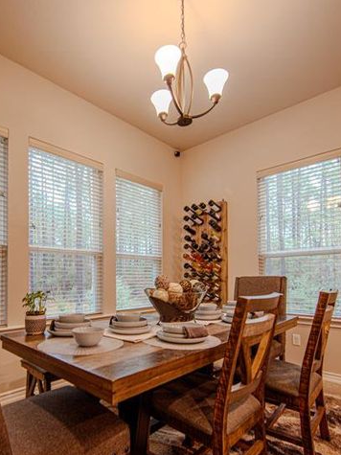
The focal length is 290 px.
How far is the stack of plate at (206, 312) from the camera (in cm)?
189.6
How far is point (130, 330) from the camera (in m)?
1.441
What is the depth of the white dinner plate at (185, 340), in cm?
123.2
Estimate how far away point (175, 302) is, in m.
1.562
